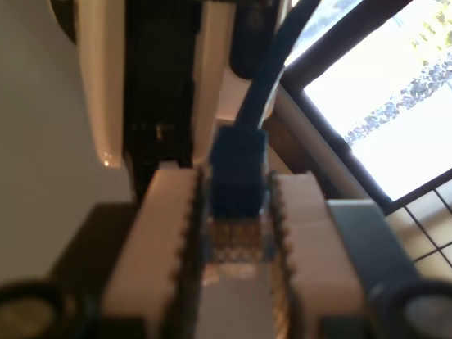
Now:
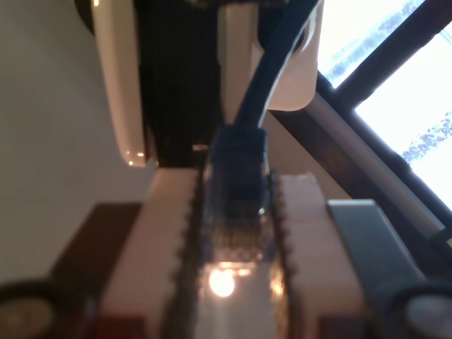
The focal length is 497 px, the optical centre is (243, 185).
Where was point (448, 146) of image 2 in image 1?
[389, 129]
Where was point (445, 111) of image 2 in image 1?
[390, 95]
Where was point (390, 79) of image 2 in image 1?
[341, 59]
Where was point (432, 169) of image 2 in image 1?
[373, 150]
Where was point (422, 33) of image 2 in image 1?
[376, 15]
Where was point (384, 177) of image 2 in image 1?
[328, 155]
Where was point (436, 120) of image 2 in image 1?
[380, 103]
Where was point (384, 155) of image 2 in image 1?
[328, 137]
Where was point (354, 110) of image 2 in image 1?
[304, 89]
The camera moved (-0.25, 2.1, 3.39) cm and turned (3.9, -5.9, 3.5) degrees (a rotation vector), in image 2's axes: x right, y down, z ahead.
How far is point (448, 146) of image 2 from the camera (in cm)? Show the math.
Same point in image 1: (389, 129)
Lens distortion: small
With the camera's turn undone = (389, 129) rotated by (-3.9, 5.9, -3.5) degrees = (443, 151)
Shift in x = 443 − 448 = -5 px, too small to triangulate
Estimated depth ≈ 236.7 cm
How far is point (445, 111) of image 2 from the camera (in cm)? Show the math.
Same point in image 1: (390, 95)
Lens distortion: small
With the camera's turn undone = (390, 95) rotated by (-3.9, 5.9, -3.5) degrees = (441, 116)
Shift in y = 116 − 111 = 5 px, too small to triangulate
Estimated depth ≈ 240.3 cm
